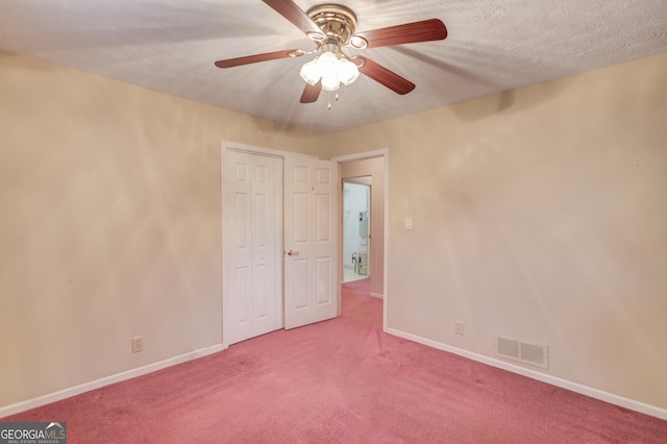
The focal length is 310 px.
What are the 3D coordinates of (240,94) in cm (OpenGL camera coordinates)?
(-83, 113, -275)

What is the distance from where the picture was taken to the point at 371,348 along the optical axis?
124 inches

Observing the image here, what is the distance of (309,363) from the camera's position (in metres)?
2.82

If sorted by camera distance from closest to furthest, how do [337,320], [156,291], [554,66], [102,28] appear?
[102,28], [554,66], [156,291], [337,320]

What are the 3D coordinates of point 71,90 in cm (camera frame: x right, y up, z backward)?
(-195, 98, -231)

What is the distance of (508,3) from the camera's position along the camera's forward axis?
1591mm

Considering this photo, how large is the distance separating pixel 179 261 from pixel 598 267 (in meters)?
3.42

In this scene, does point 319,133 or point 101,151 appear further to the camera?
point 319,133

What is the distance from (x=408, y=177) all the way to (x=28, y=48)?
3.19 meters

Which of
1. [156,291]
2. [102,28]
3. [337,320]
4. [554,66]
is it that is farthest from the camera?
[337,320]

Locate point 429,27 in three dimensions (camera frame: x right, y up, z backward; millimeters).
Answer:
(416, 838, -1340)

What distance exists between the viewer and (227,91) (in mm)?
2689

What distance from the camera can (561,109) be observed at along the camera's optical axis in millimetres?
2441

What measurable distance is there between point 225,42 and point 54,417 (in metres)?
2.70

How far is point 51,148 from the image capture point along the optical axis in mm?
2238

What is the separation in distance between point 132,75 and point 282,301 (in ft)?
8.57

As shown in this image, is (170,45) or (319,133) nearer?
(170,45)

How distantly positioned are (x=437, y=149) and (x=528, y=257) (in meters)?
1.32

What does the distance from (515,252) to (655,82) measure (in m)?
1.47

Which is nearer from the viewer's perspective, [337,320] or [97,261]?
[97,261]

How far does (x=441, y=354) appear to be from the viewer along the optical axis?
3014 mm

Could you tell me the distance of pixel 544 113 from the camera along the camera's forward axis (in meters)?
2.51

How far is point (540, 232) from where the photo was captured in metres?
2.55
